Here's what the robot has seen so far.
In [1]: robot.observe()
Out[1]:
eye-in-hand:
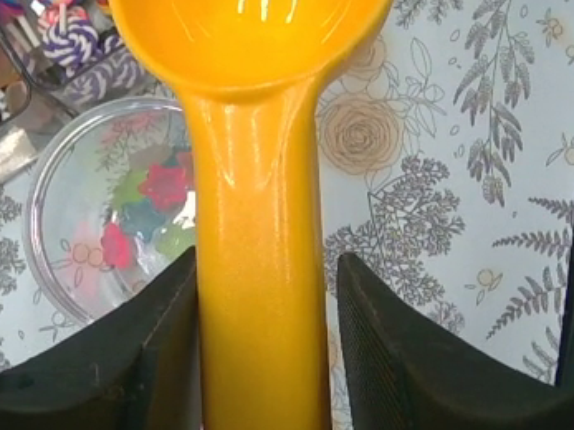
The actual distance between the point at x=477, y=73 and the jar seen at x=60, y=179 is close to 21.0 cm.
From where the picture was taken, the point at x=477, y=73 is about 31.6 cm away.
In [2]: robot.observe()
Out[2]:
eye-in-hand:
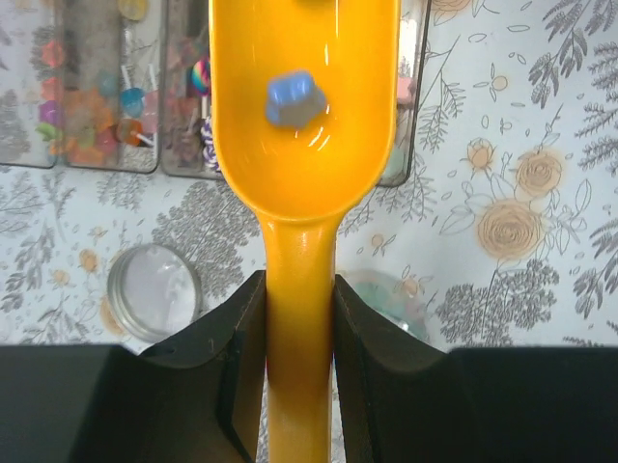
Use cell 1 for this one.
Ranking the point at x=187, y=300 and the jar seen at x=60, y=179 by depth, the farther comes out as the jar seen at x=60, y=179.
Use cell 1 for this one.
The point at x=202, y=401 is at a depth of 12.4 cm.
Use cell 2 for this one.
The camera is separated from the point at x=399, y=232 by 27.4 cm.
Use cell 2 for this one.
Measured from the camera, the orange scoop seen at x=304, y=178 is 12.3 cm away.
